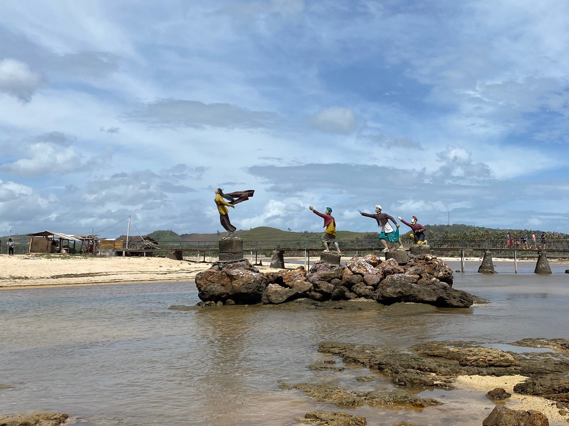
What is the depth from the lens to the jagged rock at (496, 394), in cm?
581.6
